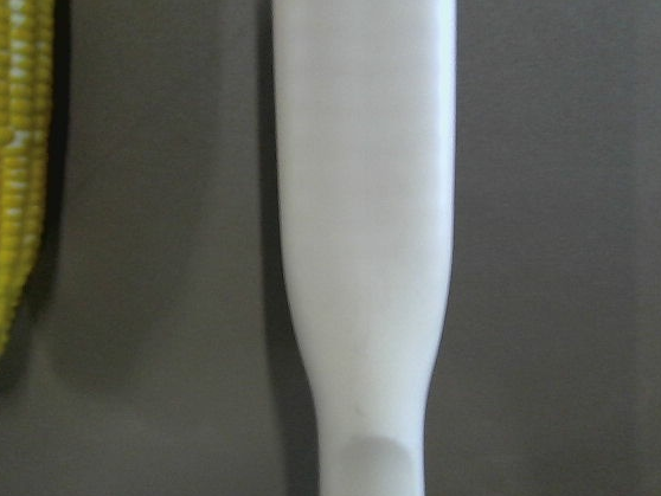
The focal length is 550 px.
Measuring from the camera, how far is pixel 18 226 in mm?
161

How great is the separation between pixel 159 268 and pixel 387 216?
0.10m

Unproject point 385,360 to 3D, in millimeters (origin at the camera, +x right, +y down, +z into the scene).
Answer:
(12, 25, 123)

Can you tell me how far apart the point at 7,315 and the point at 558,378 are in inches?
7.01

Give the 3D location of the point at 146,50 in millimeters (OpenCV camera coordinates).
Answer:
(-60, -64, 176)

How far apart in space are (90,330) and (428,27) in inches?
5.76

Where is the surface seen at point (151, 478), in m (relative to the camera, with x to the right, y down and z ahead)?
(-0.064, 0.082, 0.193)

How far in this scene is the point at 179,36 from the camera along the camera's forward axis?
0.573 feet

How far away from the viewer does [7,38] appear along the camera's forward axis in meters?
0.15

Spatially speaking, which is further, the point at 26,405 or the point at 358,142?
the point at 26,405

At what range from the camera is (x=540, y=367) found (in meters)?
0.18

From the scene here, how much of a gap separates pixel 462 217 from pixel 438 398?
0.06 m

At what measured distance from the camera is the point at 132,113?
17.8 cm

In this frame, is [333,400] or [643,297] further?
[643,297]

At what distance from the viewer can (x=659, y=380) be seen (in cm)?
18.2

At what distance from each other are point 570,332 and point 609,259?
0.086ft

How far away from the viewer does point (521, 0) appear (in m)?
0.17

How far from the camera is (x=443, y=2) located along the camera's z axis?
123mm

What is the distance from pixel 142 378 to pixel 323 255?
0.333 feet

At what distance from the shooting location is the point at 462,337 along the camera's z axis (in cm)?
18.3

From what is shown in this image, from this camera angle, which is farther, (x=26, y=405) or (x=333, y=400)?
(x=26, y=405)
